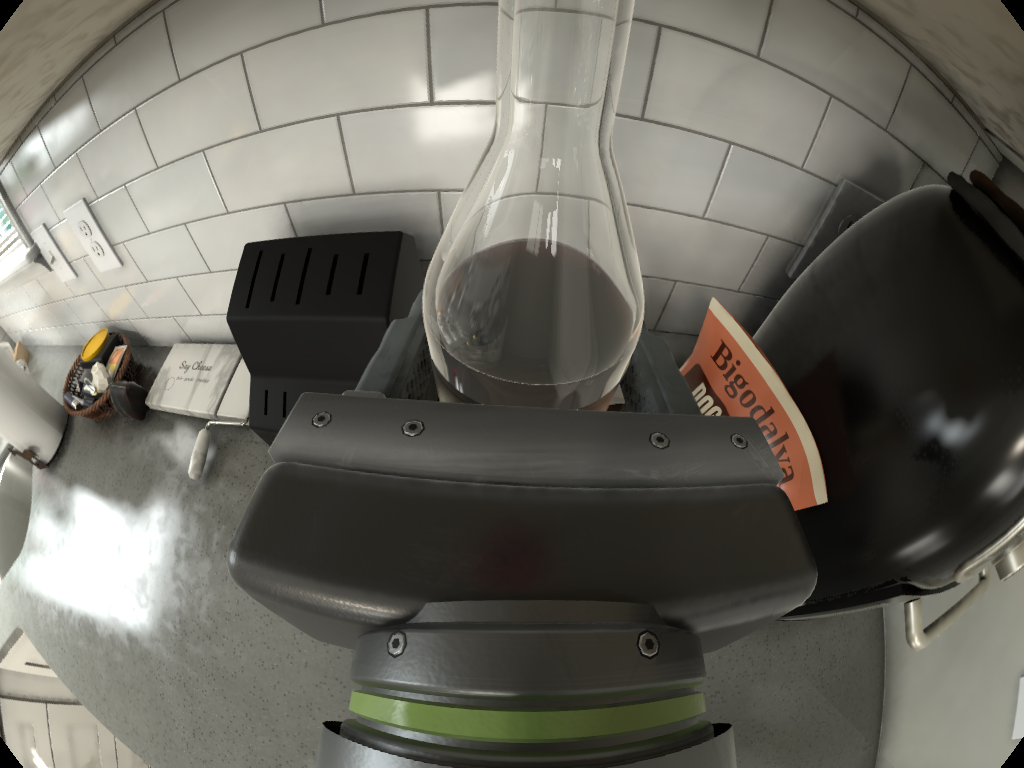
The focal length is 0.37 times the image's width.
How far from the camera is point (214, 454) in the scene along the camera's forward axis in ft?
1.210

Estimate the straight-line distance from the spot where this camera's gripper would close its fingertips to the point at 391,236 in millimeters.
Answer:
144

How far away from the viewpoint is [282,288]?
23.7cm

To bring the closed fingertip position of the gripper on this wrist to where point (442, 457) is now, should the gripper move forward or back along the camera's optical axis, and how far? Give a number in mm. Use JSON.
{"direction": "back", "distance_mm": 93}

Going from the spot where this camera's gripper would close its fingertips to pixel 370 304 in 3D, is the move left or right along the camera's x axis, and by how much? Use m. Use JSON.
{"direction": "left", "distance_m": 0.102}

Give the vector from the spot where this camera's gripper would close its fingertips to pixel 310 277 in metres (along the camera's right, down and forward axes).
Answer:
(-0.154, -0.046, 0.078)

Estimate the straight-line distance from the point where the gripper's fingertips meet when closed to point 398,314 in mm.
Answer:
132

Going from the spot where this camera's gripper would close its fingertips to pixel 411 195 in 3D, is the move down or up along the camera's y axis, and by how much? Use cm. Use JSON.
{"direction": "up", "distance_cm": 12.6}

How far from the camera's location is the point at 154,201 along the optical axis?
24.1 centimetres

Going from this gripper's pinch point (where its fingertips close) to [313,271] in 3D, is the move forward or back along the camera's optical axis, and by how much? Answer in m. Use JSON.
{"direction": "forward", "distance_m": 0.078}

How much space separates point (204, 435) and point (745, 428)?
1.710ft

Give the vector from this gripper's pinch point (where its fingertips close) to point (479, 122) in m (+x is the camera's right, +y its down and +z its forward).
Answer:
(-0.031, -0.158, 0.064)

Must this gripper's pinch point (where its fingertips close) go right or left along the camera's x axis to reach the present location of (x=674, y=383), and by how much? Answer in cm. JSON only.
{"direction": "right", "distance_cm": 4.3}

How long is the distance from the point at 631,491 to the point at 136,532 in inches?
23.64

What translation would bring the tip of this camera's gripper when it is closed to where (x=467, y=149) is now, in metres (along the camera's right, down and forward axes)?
(-0.041, -0.146, 0.083)

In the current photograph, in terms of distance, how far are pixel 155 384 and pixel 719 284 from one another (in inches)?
30.40

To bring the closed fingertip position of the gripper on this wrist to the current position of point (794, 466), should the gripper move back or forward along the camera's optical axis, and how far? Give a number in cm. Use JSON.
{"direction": "forward", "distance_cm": 2.6}

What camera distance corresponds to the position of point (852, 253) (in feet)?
0.559

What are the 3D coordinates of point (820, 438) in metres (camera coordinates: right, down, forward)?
(0.205, 0.036, 0.188)

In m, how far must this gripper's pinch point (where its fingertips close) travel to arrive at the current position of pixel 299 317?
0.176
